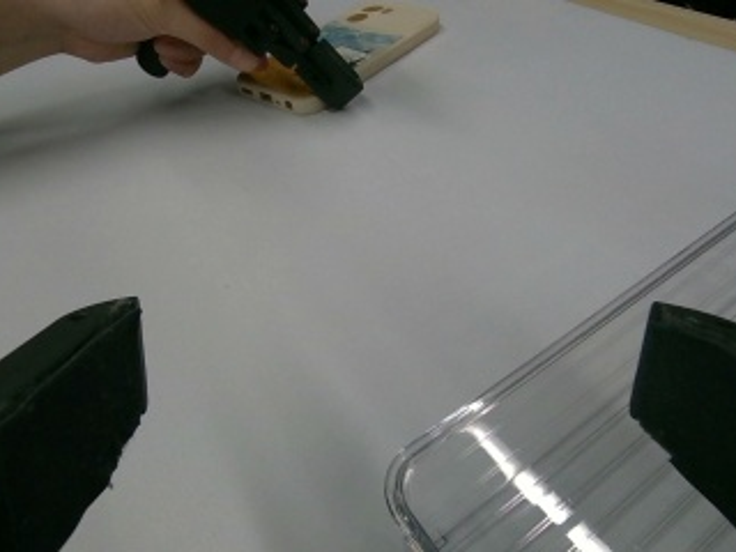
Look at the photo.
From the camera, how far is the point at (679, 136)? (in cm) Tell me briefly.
The depth is 28.2 cm.

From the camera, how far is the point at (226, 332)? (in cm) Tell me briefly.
The depth is 22.2 cm.

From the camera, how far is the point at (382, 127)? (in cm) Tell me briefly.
The depth is 31.6 cm.

